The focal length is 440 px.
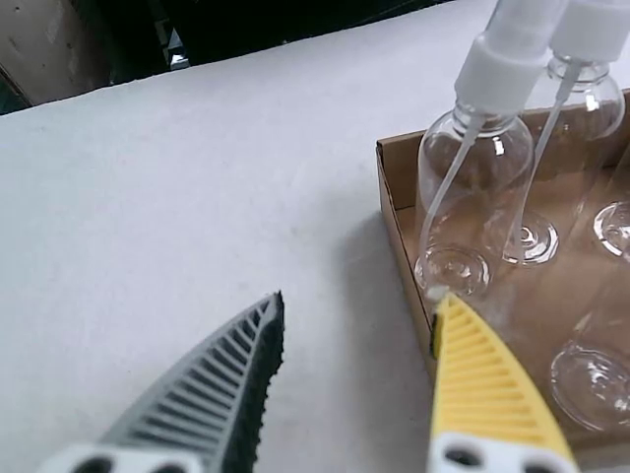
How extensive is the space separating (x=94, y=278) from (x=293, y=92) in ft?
0.680

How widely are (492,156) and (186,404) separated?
0.458ft

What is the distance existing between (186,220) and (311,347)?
12.5 cm

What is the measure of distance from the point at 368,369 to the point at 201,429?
0.135 m

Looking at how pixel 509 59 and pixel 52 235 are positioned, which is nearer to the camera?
pixel 509 59

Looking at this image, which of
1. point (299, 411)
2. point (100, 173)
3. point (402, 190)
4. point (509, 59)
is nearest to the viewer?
point (509, 59)

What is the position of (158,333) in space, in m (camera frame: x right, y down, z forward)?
(-0.083, 0.051, 0.236)

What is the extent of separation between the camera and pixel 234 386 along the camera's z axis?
0.094m

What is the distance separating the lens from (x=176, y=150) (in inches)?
13.29

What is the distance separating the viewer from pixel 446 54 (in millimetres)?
367

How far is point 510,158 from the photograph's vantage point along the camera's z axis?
0.557 ft

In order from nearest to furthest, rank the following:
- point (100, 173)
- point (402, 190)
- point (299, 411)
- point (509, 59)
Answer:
point (509, 59), point (299, 411), point (402, 190), point (100, 173)

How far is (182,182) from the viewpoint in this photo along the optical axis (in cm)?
31.2

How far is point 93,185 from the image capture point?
1.064 ft

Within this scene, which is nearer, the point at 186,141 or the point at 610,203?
the point at 610,203

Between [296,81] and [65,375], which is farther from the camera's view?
[296,81]

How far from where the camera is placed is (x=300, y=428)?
19.5 cm

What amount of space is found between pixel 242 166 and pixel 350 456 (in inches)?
8.00

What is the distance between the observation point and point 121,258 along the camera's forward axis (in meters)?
0.274

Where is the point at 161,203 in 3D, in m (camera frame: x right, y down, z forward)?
(-0.104, -0.023, 0.301)

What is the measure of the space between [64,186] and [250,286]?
7.15 inches

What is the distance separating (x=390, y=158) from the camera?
0.238m

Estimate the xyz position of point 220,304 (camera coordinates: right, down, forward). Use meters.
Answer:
(-0.051, 0.036, 0.242)
